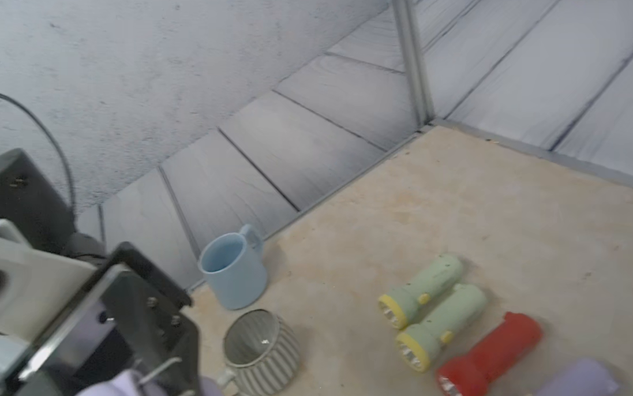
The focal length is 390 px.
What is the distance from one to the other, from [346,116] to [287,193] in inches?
7.62

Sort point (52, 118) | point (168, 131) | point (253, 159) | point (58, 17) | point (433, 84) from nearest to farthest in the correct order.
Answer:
1. point (58, 17)
2. point (52, 118)
3. point (168, 131)
4. point (253, 159)
5. point (433, 84)

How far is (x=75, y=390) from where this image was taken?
183mm

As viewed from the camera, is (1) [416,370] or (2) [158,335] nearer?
(2) [158,335]

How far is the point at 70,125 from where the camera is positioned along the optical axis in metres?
0.59

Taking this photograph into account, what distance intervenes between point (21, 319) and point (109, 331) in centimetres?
4.6

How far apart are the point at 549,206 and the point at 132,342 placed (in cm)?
59.5

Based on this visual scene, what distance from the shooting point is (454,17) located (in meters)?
0.75

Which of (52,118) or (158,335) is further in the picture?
(52,118)

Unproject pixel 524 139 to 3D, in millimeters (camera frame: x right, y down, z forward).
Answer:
(356, -94, 748)

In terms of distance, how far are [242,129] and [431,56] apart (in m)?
0.41

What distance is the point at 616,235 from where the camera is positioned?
1.776 ft

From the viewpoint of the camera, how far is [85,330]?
0.638 feet

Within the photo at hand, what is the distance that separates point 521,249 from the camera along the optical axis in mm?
567

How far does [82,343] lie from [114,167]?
535 mm

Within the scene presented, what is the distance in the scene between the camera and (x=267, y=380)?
19.19 inches

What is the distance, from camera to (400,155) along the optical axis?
815mm

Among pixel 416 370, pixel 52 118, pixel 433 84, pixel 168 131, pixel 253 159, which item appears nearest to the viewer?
pixel 416 370

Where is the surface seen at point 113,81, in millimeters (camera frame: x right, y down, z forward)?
(-341, -181, 604)

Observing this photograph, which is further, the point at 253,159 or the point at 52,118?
the point at 253,159

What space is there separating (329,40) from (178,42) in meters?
0.29

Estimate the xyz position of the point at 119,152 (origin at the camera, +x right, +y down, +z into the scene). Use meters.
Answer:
(-0.357, -0.075, 0.651)

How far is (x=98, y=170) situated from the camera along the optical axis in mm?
643
